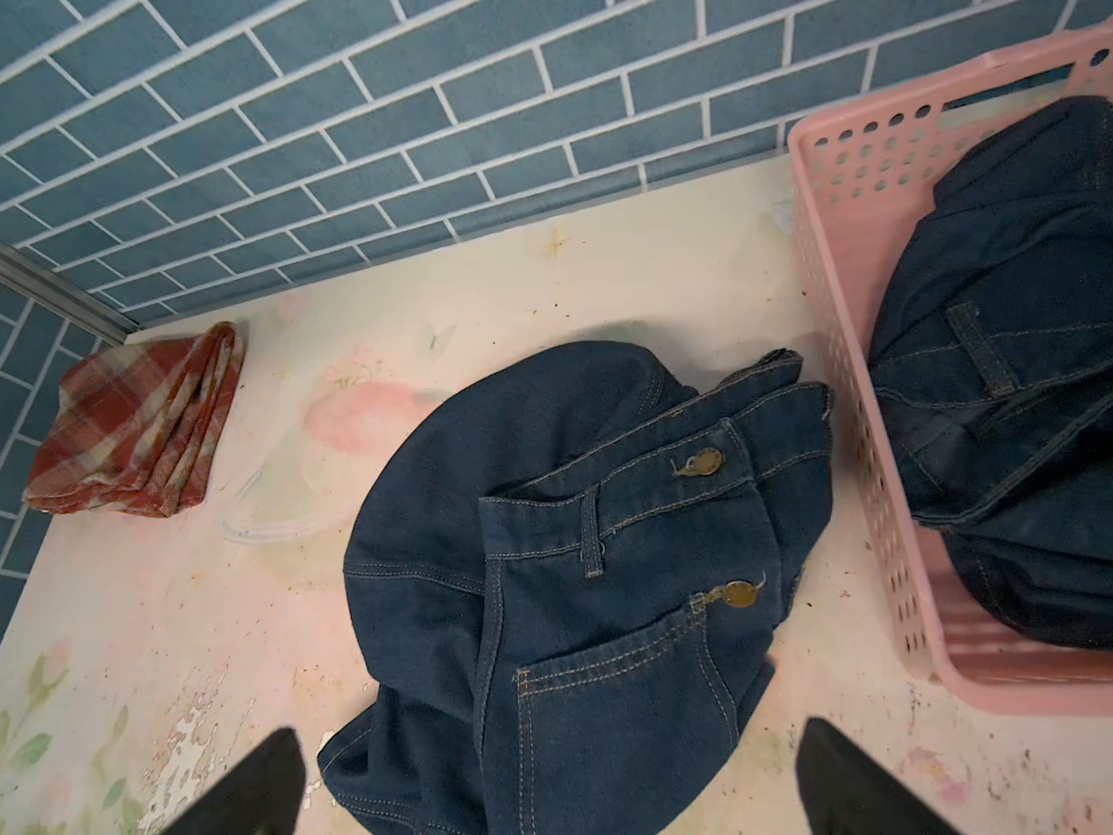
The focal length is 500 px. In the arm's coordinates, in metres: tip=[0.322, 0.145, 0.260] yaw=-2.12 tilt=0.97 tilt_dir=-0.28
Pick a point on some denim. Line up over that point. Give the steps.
Denim: at (1054, 358)
Going straight down, the gripper lands at: (670, 729)
Error right in the picture ≈ 0.221 m
Error up in the picture ≈ 0.167 m
Picture right, in the arm's axes = (cos(yaw), sin(yaw)) = (cos(-2.12), sin(-2.12)) = (-0.522, -0.853)
Picture up, in the arm's axes = (-sin(yaw), cos(yaw)) = (0.853, -0.522)
Move = error right × picture right + error up × picture up = 0.221 × (-0.522, -0.853) + 0.167 × (0.853, -0.522) = (0.027, -0.276) m
Goal = tip + move = (0.322, 0.145) + (0.027, -0.276) = (0.349, -0.131) m
Length of the move = √(0.027² + (-0.276)²) = 0.277 m
Lined up to begin with (within 0.02 m)? 0.277 ≥ 0.02, so no
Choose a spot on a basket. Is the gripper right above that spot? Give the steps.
Basket: at (872, 152)
Going straight down, the gripper lands at: (670, 729)
Error right in the picture ≈ 0.176 m
Error up in the picture ≈ 0.336 m
Picture right, in the arm's axes = (cos(yaw), sin(yaw)) = (cos(-2.12), sin(-2.12)) = (-0.522, -0.853)
Picture up, in the arm's axes = (-sin(yaw), cos(yaw)) = (0.853, -0.522)
Move = error right × picture right + error up × picture up = 0.176 × (-0.522, -0.853) + 0.336 × (0.853, -0.522) = (0.195, -0.326) m
Goal = tip + move = (0.322, 0.145) + (0.195, -0.326) = (0.517, -0.181) m
Length of the move = √(0.195² + (-0.326)²) = 0.380 m
Lined up (within 0.02 m)? 0.380 ≥ 0.02, so no
